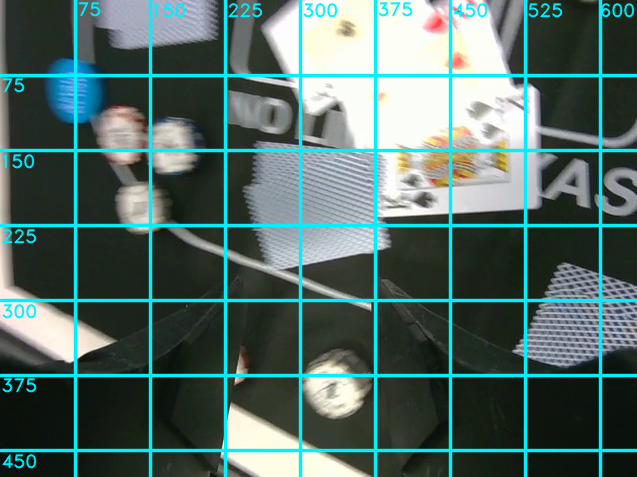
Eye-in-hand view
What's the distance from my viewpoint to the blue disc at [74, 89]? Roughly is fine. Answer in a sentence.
The camera sees the blue disc at [74, 89] at a depth of 0.32 m.
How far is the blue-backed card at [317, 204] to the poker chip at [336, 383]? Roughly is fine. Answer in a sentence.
The poker chip at [336, 383] lies at a distance from the blue-backed card at [317, 204] of about 0.12 m.
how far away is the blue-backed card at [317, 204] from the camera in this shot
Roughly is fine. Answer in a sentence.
From where the picture was taken, the blue-backed card at [317, 204] is about 0.26 m away.
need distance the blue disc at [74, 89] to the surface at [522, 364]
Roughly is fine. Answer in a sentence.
The distance separating the blue disc at [74, 89] and the surface at [522, 364] is roughly 0.37 m.
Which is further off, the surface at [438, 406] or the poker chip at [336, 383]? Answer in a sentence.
In terms of distance to the camera, between the surface at [438, 406] and the poker chip at [336, 383] the larger belongs to the poker chip at [336, 383].
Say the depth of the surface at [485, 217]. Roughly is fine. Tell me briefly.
The scene depth at the surface at [485, 217] is 0.22 m.
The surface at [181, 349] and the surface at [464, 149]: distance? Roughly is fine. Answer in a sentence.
Measured in 3D, the distance from the surface at [181, 349] to the surface at [464, 149] is 0.19 m.
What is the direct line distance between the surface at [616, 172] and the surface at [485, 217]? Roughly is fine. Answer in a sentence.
The surface at [616, 172] and the surface at [485, 217] sit about 0.06 m from each other.
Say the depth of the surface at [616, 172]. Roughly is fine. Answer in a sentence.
Along the camera's viewing axis, the surface at [616, 172] is 0.19 m out.
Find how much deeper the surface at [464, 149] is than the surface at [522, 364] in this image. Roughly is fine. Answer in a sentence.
Subtracting the depth of the surface at [522, 364] from that of the surface at [464, 149] gives 0.14 m.
